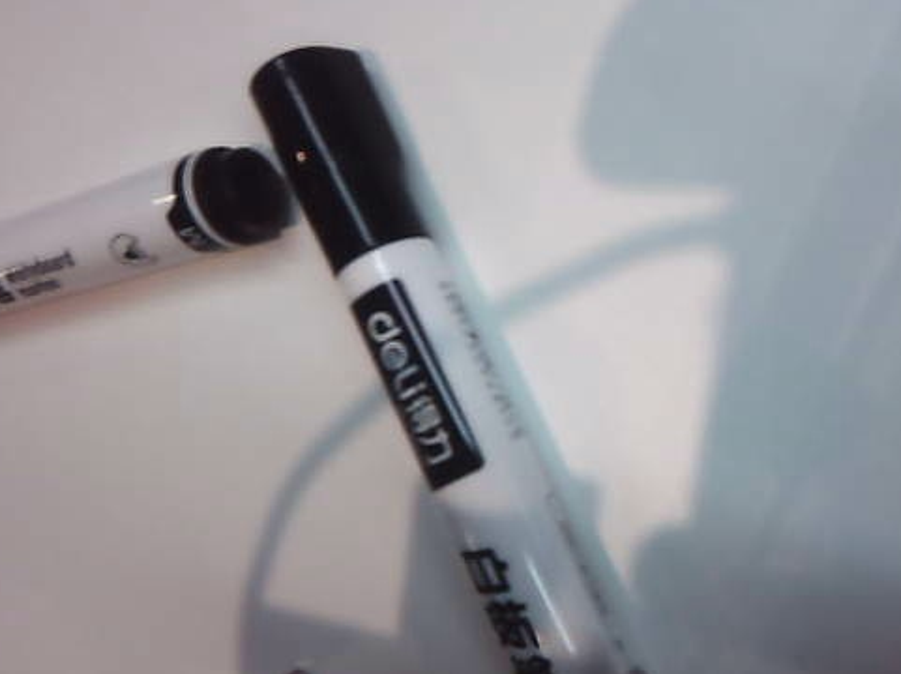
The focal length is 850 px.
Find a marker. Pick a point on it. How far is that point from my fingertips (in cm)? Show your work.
Where the fingertips would meet: pixel (470, 669), depth ~ 9.6 cm
Marker: pixel (221, 199), depth ~ 12.3 cm
Forward = object depth - fingertip depth = 12.3 - 9.6 = 2.7 cm
Right of the fingertips ~ -3.8 cm
Down from the fingertips ~ -5.7 cm
Straight-line distance = sqrt(forward**2 + right**2 + down**2) = sqrt(2.7**2 + (-3.8)**2 + (-5.7)**2) = 7.4 cm
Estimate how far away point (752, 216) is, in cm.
10.6
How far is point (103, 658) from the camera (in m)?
0.15
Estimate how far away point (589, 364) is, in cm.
11.5
